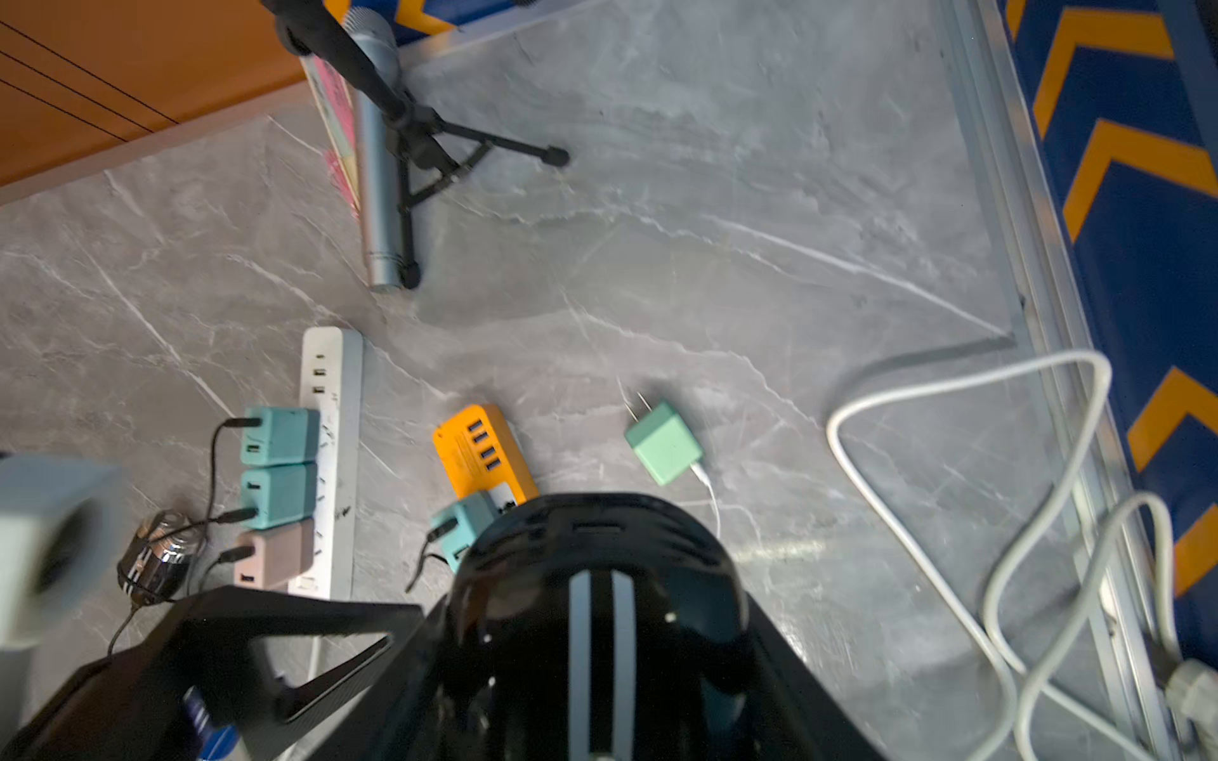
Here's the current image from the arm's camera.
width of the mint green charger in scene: 41 mm
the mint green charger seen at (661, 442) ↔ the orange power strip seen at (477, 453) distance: 141 mm
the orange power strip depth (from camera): 330 mm
